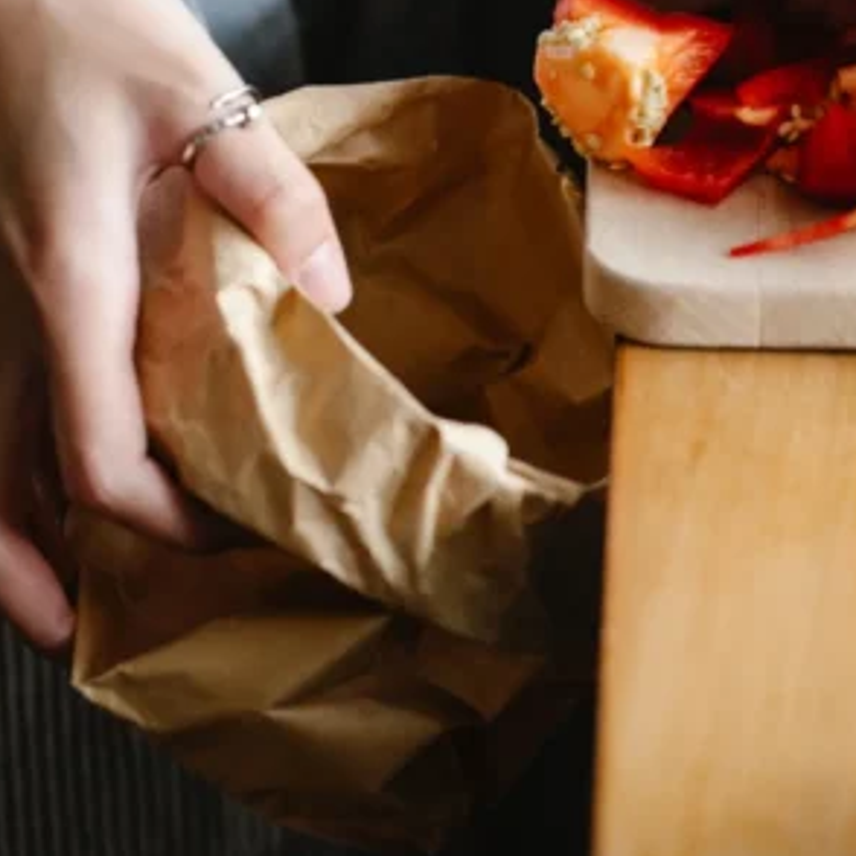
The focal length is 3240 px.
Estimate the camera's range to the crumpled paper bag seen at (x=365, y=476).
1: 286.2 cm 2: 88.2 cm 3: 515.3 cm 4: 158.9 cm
2
